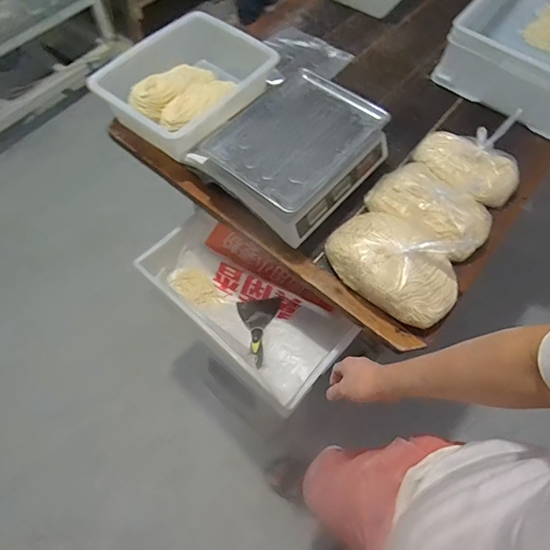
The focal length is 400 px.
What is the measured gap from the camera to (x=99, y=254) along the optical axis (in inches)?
88.81

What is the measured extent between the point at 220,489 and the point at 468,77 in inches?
55.65

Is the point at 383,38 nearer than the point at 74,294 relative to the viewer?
Yes

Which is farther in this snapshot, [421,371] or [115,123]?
[115,123]

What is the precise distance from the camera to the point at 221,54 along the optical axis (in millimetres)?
1057

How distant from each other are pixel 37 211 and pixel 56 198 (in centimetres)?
12.0

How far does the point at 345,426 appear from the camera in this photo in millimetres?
1196

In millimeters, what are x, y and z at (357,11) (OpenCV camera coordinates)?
(254, -813, 1244)

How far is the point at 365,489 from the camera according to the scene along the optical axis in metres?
0.631

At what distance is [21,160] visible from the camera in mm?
2068

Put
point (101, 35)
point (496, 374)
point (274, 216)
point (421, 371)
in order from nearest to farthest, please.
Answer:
1. point (496, 374)
2. point (421, 371)
3. point (274, 216)
4. point (101, 35)

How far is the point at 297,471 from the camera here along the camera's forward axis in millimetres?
1277

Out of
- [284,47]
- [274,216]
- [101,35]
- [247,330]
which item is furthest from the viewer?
[101,35]

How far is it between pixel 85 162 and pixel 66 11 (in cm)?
70.5

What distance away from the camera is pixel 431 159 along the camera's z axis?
2.959ft

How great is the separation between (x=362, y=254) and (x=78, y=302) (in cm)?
184.6

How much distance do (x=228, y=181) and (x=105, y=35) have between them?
6.052ft

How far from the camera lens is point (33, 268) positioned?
202.8cm

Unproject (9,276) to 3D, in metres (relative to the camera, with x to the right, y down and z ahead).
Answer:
(-1.268, 0.008, 1.932)

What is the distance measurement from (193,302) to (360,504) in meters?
0.595

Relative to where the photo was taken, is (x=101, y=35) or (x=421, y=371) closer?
(x=421, y=371)

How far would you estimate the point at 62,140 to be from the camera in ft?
7.102

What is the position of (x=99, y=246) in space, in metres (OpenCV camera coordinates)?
(-0.986, -0.160, 2.265)
